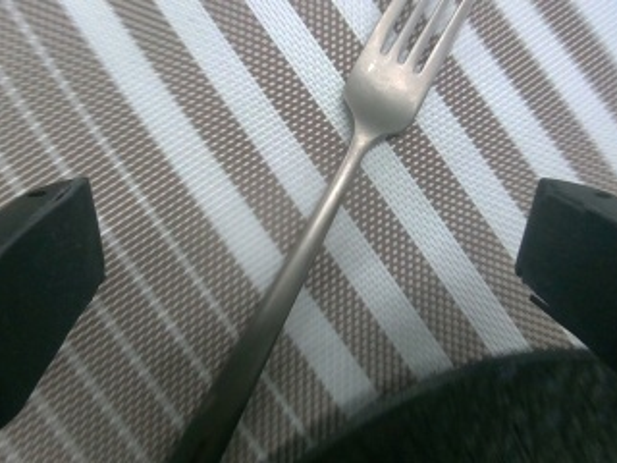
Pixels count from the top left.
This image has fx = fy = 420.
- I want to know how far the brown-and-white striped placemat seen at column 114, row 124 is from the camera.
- 4.5 in
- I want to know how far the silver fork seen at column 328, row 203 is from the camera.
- 4.7 in
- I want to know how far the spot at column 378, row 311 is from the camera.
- 4.8 in
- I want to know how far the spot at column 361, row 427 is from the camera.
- 3.7 in
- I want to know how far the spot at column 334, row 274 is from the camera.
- 4.7 in
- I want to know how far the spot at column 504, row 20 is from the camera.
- 5.4 in
